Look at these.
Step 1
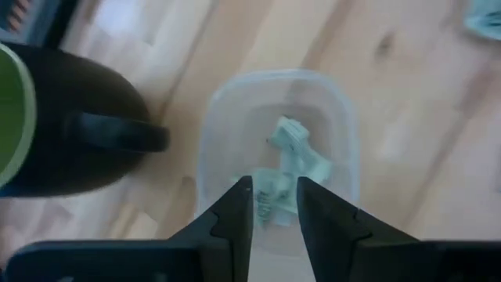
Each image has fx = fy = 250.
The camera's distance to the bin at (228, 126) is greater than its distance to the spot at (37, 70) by 77 mm.
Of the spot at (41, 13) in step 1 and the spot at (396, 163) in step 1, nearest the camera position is the spot at (396, 163) in step 1.
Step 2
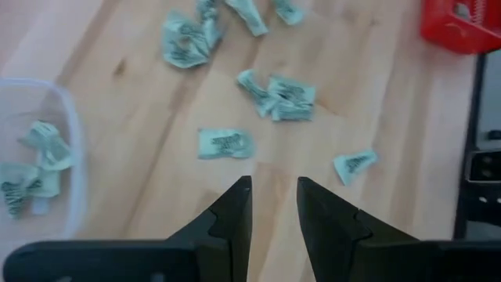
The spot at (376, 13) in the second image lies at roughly 360 mm from the camera.
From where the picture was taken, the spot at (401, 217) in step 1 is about 179 mm away.
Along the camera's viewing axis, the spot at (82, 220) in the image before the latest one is 248 mm out.
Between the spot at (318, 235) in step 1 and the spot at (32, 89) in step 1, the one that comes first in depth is the spot at (318, 235) in step 1.
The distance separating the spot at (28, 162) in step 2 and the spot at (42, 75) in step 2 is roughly 86 mm.
